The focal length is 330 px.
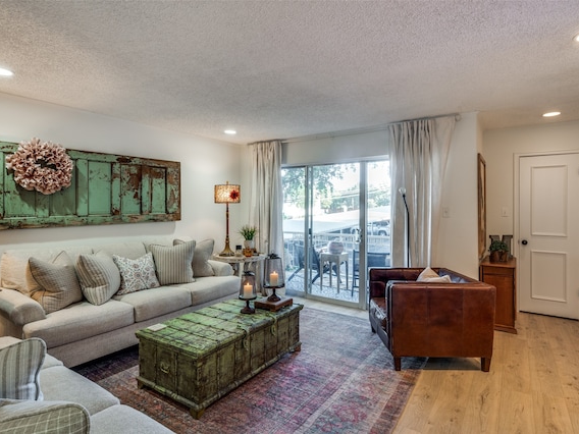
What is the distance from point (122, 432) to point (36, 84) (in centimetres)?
290

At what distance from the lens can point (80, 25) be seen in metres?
1.89

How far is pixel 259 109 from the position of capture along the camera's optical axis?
3.46 metres

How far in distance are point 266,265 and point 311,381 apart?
8.12 ft

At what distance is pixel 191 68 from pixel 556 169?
4.32m

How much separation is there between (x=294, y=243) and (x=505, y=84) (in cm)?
333

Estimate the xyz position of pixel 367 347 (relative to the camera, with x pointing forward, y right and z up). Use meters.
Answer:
(3.15, 0.75, -1.26)

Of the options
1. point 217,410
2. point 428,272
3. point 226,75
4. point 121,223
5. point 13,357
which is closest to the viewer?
point 13,357

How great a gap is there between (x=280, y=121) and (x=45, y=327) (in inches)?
119

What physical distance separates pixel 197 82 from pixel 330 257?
9.74 ft

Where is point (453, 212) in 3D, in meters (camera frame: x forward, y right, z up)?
(3.68, 1.85, 0.05)

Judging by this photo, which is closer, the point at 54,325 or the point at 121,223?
the point at 54,325

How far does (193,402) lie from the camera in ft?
6.93

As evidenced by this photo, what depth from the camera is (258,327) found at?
256 cm

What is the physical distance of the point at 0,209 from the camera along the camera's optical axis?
293cm

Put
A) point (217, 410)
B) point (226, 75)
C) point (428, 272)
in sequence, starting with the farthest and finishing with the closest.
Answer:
1. point (428, 272)
2. point (226, 75)
3. point (217, 410)

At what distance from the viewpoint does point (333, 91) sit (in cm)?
292

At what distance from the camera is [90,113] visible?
357cm

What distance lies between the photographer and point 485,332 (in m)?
2.60

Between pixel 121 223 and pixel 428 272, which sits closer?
pixel 428 272

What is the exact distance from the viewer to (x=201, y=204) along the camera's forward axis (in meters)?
4.82

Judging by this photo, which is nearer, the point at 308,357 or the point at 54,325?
the point at 54,325

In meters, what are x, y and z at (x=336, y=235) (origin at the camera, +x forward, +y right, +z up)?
(4.68, 0.68, -0.27)
